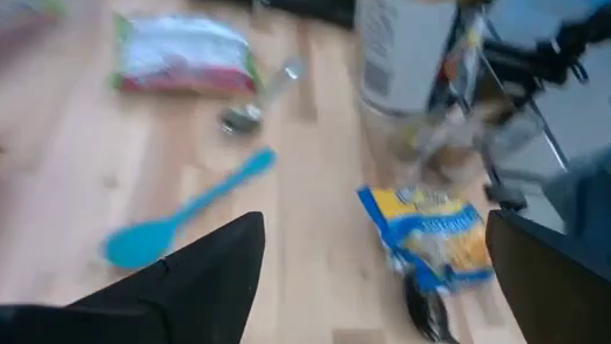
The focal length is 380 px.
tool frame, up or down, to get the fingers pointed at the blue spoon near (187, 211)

Down.

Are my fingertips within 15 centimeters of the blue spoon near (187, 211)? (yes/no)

No.

